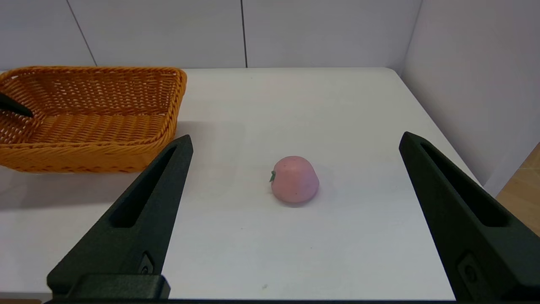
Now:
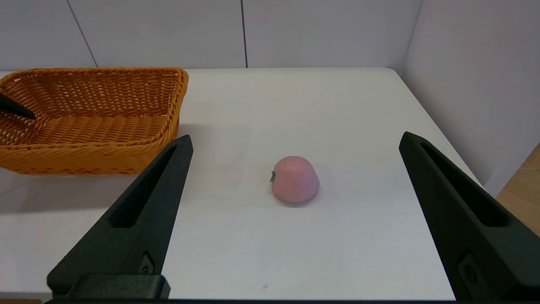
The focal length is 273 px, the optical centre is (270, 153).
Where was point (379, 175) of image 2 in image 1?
[378, 175]
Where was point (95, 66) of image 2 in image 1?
[94, 64]
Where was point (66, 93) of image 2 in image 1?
[63, 91]
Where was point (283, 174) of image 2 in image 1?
[283, 174]
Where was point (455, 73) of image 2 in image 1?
[455, 73]
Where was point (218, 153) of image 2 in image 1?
[217, 152]
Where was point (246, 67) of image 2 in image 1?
[246, 67]
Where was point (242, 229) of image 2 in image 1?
[241, 229]
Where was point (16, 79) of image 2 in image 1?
[13, 77]
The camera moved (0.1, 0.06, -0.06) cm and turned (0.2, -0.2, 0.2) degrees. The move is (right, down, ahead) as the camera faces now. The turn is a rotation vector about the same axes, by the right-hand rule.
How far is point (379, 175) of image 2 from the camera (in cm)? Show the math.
Same point in image 1: (378, 175)
Lens distortion: small
With the camera's turn undone = (378, 175) rotated by (-0.2, 0.2, -0.2) degrees = (379, 176)
Shift in y = 176 − 175 = 1 px, too small to triangulate
Depth by eye ≈ 36.7 cm
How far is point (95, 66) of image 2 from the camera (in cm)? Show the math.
Same point in image 1: (94, 64)
Lens distortion: small
With the camera's turn undone = (94, 64) rotated by (-0.2, 0.2, -0.2) degrees = (95, 66)
Shift in x = 95 − 95 = 0 px, too small to triangulate
Depth by eye ≈ 69.2 cm
